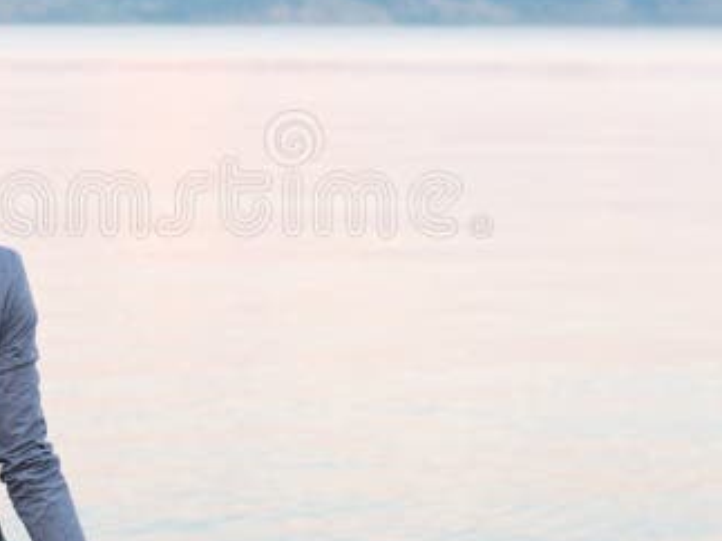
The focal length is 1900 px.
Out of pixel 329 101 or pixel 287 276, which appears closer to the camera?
pixel 287 276

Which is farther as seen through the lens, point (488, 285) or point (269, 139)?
point (269, 139)

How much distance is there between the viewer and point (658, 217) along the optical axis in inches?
1255

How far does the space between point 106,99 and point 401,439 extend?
64.3m

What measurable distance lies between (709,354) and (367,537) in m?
7.65

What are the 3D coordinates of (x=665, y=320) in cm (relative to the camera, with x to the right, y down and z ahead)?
(316, 52, 2038)

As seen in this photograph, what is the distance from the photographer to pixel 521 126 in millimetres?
59456

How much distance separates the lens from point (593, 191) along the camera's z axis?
36.9 meters

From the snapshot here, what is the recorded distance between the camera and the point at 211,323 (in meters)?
19.8

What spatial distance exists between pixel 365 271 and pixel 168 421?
9.85m

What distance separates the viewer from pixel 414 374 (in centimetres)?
1705

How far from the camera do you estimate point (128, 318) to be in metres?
19.9

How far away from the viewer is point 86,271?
77.0ft

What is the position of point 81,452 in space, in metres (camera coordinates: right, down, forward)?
(-2.01, 1.32, 13.60)

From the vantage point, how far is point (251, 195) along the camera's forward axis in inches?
1380

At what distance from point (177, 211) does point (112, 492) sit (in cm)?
1967

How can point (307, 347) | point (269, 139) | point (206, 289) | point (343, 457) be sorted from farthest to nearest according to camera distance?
point (269, 139) → point (206, 289) → point (307, 347) → point (343, 457)

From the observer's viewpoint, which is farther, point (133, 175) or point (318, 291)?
point (133, 175)

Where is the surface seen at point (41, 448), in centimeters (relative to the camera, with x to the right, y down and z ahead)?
(-83, 46, 489)

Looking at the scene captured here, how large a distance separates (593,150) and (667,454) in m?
34.7

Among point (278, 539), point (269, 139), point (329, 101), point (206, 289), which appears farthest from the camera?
point (329, 101)

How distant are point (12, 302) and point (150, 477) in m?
8.25

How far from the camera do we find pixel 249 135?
5519 cm
